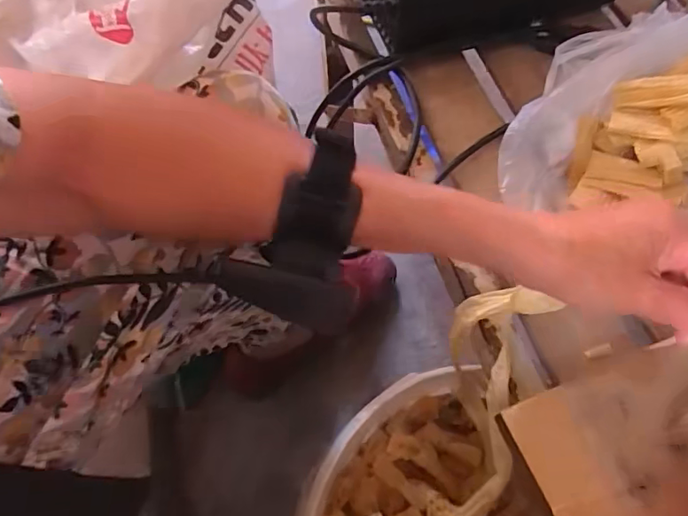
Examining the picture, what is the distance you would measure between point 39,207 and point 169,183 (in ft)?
0.19

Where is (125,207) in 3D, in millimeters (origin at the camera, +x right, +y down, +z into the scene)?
(-96, -24, 247)

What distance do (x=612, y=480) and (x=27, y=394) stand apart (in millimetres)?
312

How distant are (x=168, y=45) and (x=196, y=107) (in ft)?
0.29

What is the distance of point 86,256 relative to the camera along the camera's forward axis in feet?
0.99

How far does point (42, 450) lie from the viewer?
12.29 inches

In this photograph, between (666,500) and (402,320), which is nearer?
(666,500)

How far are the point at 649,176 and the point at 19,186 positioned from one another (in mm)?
344

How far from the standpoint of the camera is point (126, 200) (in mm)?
244

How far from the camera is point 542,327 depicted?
1.079ft

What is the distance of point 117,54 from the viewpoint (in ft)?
1.04

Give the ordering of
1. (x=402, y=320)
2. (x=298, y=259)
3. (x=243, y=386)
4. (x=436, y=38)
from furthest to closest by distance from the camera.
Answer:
(x=402, y=320)
(x=243, y=386)
(x=436, y=38)
(x=298, y=259)

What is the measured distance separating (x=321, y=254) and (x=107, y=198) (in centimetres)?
9.9

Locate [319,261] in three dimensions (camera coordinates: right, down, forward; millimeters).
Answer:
(-11, 1, 271)

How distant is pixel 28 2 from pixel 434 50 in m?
0.28

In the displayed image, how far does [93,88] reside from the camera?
0.24 m

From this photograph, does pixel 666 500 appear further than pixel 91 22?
No

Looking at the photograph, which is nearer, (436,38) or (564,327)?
(564,327)

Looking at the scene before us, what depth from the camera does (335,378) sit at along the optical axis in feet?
2.19

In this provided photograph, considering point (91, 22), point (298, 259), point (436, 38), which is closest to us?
point (298, 259)

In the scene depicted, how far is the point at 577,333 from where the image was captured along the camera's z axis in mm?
327

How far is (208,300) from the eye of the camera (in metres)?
0.37

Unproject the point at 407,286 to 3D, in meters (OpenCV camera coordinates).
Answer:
(0.090, 0.036, 0.744)
